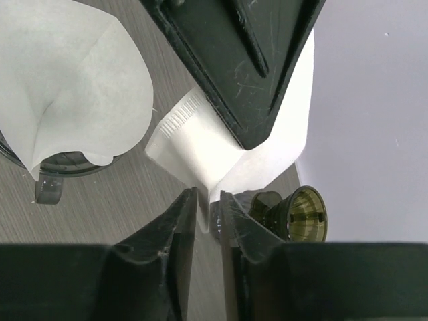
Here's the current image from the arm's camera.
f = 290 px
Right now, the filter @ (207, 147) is 0.029 m from the gripper tips.
